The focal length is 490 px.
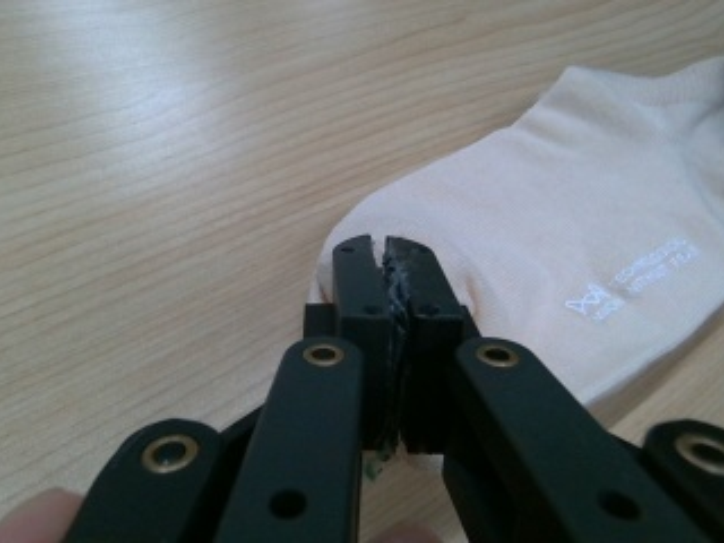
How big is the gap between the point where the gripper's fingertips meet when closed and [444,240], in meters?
0.041

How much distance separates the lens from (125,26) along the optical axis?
20.0cm

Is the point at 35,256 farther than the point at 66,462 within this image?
Yes

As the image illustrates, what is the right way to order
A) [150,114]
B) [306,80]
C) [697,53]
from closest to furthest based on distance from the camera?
[150,114]
[306,80]
[697,53]

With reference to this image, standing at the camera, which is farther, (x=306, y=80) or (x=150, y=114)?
(x=306, y=80)

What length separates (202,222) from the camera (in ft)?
0.477

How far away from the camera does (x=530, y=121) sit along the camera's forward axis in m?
0.193

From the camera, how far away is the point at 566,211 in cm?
16.9

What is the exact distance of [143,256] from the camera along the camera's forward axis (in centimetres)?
13.5

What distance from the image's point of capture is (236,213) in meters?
0.150

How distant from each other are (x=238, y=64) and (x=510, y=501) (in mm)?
188

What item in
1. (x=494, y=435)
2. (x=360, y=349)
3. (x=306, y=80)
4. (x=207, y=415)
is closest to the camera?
(x=494, y=435)

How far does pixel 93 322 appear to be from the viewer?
0.121 metres

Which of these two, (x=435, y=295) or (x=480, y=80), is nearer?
(x=435, y=295)

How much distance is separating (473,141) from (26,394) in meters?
0.164

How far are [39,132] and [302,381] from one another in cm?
14.7

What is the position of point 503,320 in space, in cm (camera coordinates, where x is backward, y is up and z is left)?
(-12.7, -1.2, -3.6)

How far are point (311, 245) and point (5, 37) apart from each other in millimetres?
156

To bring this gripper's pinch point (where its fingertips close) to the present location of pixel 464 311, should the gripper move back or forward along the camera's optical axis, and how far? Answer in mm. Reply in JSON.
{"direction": "back", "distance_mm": 21}

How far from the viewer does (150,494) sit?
5.1 centimetres

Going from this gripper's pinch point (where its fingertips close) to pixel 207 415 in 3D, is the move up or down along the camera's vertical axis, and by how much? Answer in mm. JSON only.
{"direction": "down", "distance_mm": 26}

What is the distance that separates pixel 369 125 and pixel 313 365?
0.437 ft

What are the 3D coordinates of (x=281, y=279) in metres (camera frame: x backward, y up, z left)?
(-0.138, -0.002, 0.023)

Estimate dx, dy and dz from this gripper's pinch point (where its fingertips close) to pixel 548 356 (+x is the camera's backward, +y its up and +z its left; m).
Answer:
(-0.008, -0.013, -0.043)

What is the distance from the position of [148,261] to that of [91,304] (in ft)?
0.062

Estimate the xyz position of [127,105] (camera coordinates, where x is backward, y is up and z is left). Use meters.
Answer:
(-0.172, 0.060, 0.085)

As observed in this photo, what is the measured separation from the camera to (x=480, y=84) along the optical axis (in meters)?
0.214
